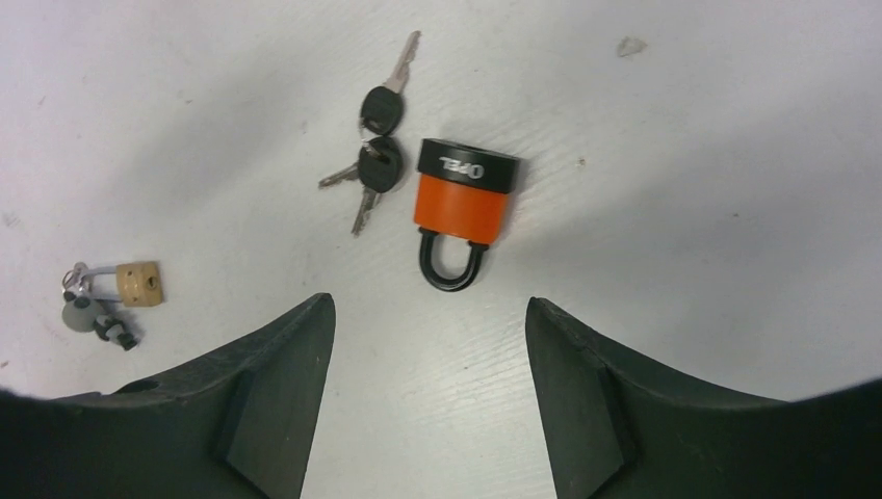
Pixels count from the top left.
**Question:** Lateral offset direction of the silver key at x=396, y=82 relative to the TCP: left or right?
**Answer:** left

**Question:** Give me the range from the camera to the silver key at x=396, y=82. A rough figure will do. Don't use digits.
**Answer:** twenty-three centimetres

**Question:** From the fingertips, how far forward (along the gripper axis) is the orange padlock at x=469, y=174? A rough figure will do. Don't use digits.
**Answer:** seven centimetres

